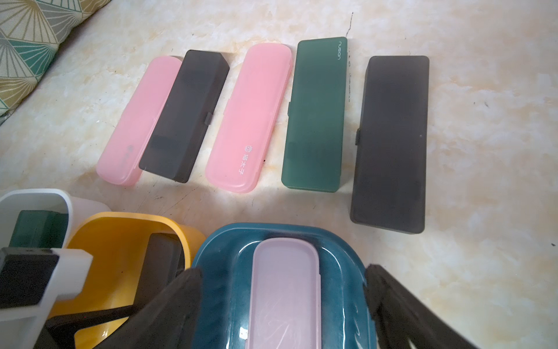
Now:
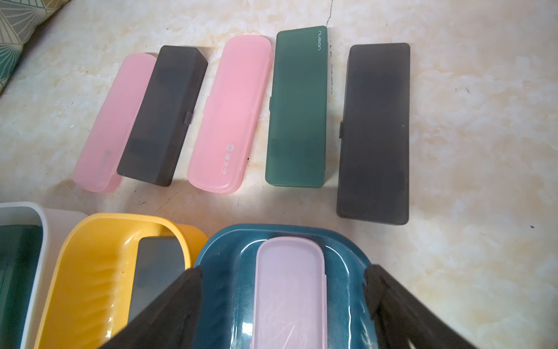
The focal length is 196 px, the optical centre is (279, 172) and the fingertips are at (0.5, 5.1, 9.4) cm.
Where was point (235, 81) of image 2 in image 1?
[256, 86]
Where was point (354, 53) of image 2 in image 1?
[373, 63]
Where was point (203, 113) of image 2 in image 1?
[224, 114]
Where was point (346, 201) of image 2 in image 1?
[360, 207]
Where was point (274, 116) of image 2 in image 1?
[292, 120]
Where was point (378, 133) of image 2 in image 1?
[395, 142]
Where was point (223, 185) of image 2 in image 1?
[239, 184]
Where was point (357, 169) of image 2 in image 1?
[373, 176]
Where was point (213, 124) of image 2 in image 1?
[232, 126]
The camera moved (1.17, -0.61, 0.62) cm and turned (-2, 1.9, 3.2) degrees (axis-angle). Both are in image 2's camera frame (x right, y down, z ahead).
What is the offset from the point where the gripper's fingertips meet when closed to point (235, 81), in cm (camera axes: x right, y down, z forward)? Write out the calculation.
In image 1: (256, 86)
Lens distortion: small
Corrected for the turn = (256, 86) rotated by (2, -1.9, -3.2) degrees = (244, 79)
Parallax in x = 244 - 235 = 9 px, too small to triangulate
Estimated depth ≈ 28.6 cm
Right of the camera ≈ -6.4 cm
Down from the camera ≈ -12.3 cm
From the fingertips = (right, down, depth) - fingertips = (-6.4, -12.3, 28.6) - (0.5, 5.1, 9.4) = (-6.9, -17.4, 19.2) cm
If I closed now, would that point be between the fingertips? no
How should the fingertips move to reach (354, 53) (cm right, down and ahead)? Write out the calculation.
In image 1: (373, 63)
Lens distortion: small
Corrected for the turn = (373, 63) rotated by (2, -1.9, -3.2) degrees = (361, 51)
Parallax in x = 361 - 354 = 7 px, too small to triangulate
Estimated depth ≈ 24.9 cm
Right of the camera ≈ 9.5 cm
Down from the camera ≈ -14.2 cm
From the fingertips = (right, down, depth) - fingertips = (9.5, -14.2, 24.9) - (0.5, 5.1, 9.4) = (9.0, -19.3, 15.5) cm
If I closed now, would that point be between the fingertips? no
